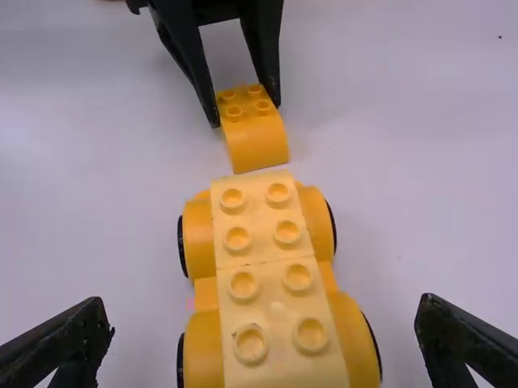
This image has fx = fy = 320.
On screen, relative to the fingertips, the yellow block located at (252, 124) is higher.
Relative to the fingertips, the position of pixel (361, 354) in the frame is lower.
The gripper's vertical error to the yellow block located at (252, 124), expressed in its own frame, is 3 cm up.
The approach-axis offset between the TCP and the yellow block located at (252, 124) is 10 cm.
